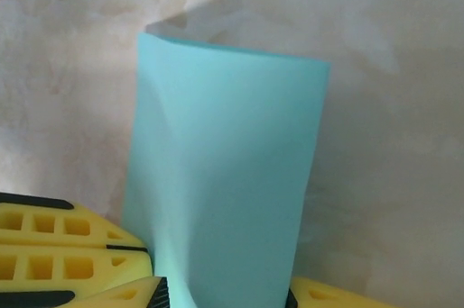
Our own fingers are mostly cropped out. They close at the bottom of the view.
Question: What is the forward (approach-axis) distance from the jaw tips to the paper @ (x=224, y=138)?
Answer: 2.0 centimetres

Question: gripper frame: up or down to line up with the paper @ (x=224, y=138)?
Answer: up

